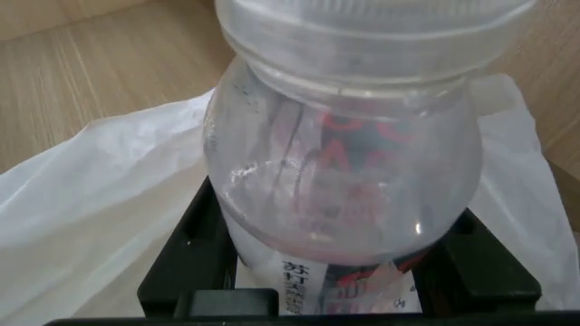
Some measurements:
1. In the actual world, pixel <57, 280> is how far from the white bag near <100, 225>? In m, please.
The Euclidean distance from pixel <57, 280> to the white bag near <100, 225> measures 0.037 meters.
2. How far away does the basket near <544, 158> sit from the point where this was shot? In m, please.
I can't spot any basket.
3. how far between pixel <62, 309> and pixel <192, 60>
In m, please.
The actual distance between pixel <62, 309> and pixel <192, 60> is close to 0.275 meters.
